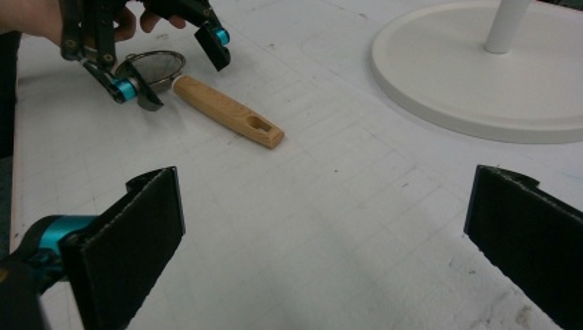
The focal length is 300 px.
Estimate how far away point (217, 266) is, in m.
0.164
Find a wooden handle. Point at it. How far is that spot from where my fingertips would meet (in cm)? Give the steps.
Where the fingertips would meet: pixel (314, 182), depth ~ 11.2 cm
Wooden handle: pixel (213, 103), depth ~ 23.9 cm
Forward = object depth - fingertip depth = 23.9 - 11.2 = 12.7 cm
Right of the fingertips ~ -7.1 cm
Down from the fingertips ~ -5.5 cm
Total distance = sqrt(forward**2 + right**2 + down**2) = sqrt(12.7**2 + (-7.1)**2 + (-5.5)**2) = 15.6 cm
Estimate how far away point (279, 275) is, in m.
0.157
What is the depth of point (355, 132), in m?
0.222
